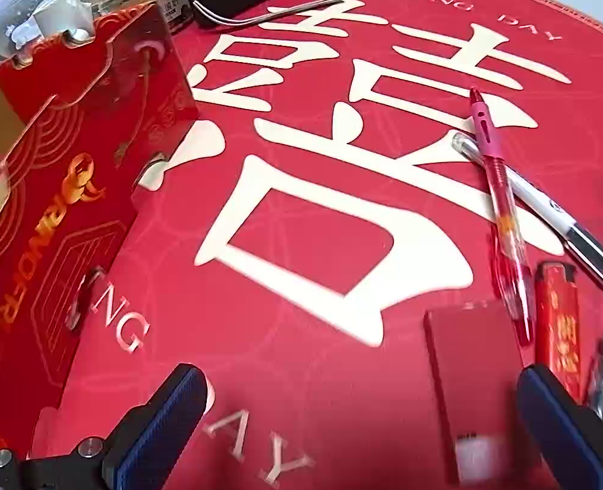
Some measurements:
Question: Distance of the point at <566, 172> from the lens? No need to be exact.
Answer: That's 16 cm.

